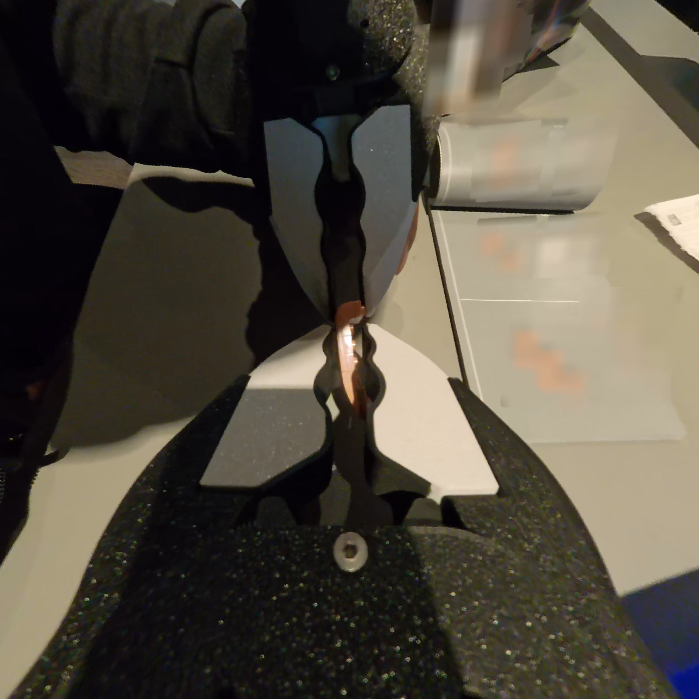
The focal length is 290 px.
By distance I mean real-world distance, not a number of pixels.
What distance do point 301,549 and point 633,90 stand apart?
0.599m

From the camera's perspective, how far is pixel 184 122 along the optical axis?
0.204m

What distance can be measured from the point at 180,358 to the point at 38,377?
0.235ft

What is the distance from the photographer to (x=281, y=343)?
0.184 m

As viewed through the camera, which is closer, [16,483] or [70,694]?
[70,694]

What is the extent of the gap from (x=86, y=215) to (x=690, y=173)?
54.3 centimetres

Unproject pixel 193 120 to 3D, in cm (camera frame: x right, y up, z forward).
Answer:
(-10.8, 15.8, 20.2)

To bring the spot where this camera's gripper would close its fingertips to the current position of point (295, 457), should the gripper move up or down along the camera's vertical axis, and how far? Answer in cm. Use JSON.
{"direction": "down", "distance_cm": 3.5}

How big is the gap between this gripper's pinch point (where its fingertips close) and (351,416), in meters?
0.053

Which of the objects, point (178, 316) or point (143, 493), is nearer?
point (143, 493)

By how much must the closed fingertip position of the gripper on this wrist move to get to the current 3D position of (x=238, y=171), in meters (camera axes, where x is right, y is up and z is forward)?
(-0.084, 0.125, 0.078)

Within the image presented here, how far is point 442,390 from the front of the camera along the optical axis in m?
0.090

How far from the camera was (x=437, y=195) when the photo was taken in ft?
0.737

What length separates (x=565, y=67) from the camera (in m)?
0.380

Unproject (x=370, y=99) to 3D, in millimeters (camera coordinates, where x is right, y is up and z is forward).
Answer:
(10, 112, 132)

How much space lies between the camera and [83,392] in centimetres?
16.2

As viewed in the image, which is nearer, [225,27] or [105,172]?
[225,27]

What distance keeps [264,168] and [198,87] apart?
122mm

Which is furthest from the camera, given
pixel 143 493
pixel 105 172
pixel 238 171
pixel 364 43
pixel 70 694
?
pixel 105 172

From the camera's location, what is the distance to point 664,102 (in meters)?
0.357

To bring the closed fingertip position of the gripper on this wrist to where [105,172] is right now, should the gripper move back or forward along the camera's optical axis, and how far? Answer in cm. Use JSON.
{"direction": "forward", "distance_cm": 14.2}

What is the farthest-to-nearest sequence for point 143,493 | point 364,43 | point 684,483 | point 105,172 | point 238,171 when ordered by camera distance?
1. point 105,172
2. point 238,171
3. point 684,483
4. point 364,43
5. point 143,493

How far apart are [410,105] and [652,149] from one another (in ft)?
1.190

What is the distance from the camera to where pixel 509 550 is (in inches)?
2.12

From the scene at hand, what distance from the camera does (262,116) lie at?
131mm

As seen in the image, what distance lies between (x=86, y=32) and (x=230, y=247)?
0.156m

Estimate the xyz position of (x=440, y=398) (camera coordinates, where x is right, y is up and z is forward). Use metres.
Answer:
(0.027, -0.014, 0.087)
